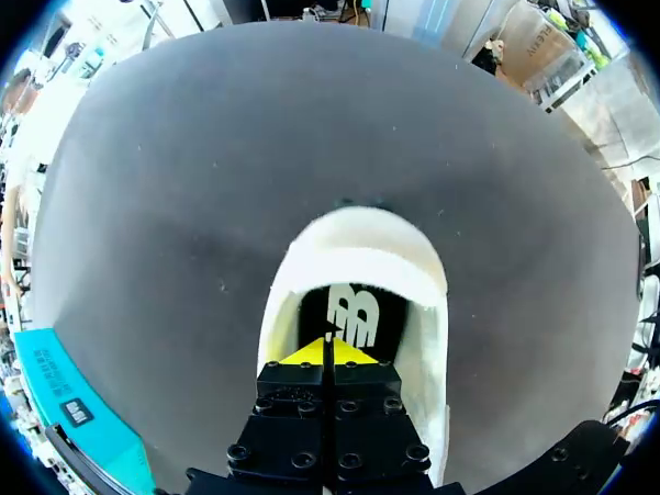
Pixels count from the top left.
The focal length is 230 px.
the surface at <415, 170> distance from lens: 18.0 centimetres
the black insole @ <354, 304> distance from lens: 12.3 centimetres
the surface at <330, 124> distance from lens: 18.7 centimetres
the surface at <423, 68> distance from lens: 19.1 centimetres
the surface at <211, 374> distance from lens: 17.2 centimetres
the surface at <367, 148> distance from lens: 18.4 centimetres
